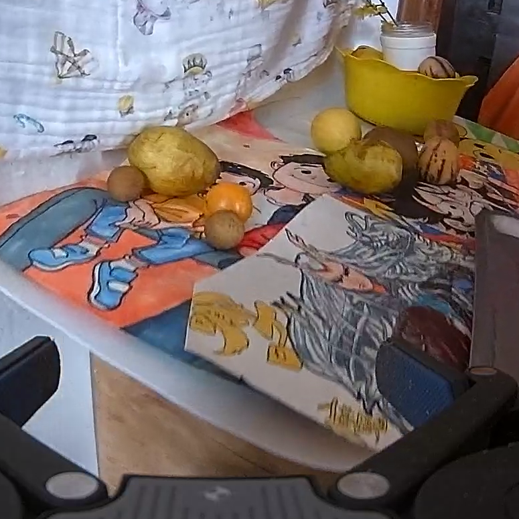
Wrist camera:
Imagine showing someone this image flipped left-to-right; which object would they see farther right, the white jar or the yellow-green fruit at (178,165)?
the yellow-green fruit
To stop the yellow-green fruit at (178,165) from being pushed sideways into the white jar, which side of the yellow-green fruit at (178,165) should a stopper go on, left or right, as the camera sees it?
right
Which side of the photo, top or bottom, should a crop start from so that the white jar disappears before the yellow-green fruit at (178,165)?
top
If the yellow bowl at (390,96) were slid straight up to the top edge of the photo, would it still be in the right half?
yes
